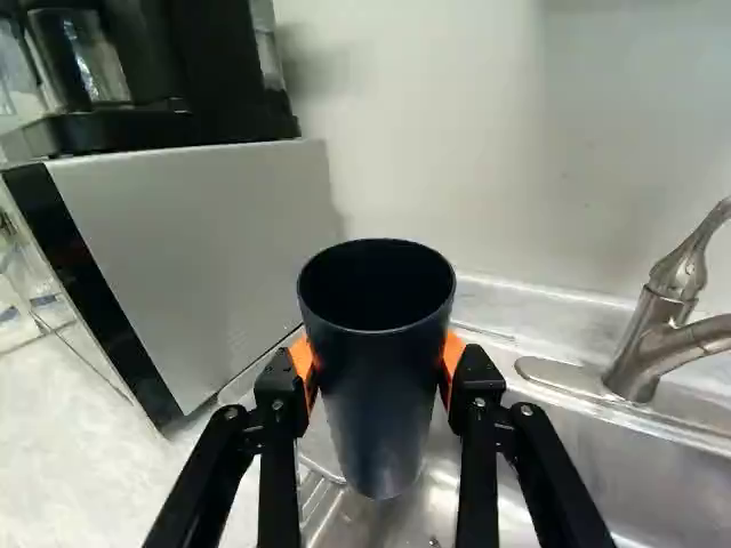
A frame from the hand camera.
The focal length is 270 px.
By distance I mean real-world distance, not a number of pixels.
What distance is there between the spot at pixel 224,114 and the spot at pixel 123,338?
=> 0.277 metres.
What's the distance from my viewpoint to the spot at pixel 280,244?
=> 0.416 metres.
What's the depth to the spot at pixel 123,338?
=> 0.265 metres.
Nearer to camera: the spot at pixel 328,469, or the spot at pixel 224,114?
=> The spot at pixel 328,469.
